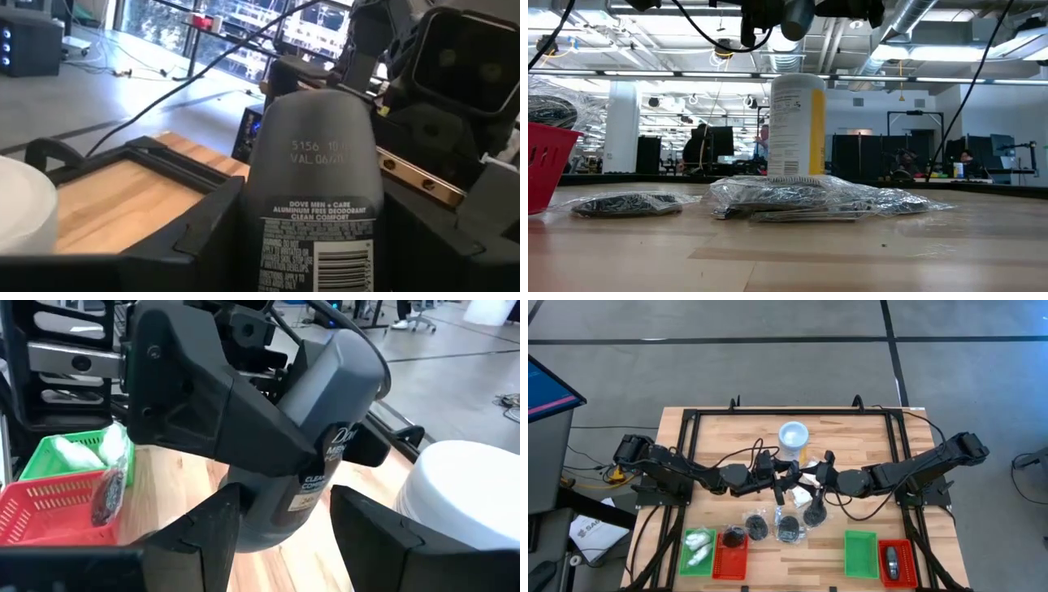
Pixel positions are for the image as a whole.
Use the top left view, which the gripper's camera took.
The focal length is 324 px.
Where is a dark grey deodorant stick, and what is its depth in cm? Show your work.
Location: (309, 182)
Opposite edges: (242, 200), (382, 200)
Apparent size = 382 - 242 = 140 px
Physical size ≈ 3.7 cm
Distance from the camera = focal length * physical size / apparent size = 324 * 3.7 / 140 = 8.6 cm
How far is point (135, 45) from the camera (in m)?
4.914
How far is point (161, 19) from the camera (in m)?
4.801
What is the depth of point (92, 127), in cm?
253.0
